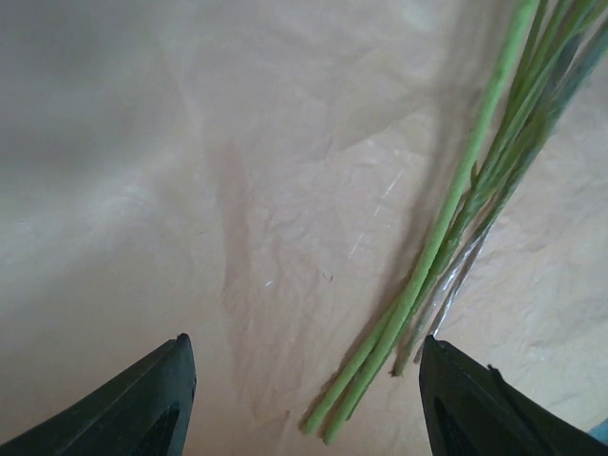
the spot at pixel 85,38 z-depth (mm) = 113
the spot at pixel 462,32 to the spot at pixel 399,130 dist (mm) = 47
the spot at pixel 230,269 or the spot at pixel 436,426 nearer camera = spot at pixel 436,426
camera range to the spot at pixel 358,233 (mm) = 181
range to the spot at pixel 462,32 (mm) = 154
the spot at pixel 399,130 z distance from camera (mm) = 164
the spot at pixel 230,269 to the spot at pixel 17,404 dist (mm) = 112
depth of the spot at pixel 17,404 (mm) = 164
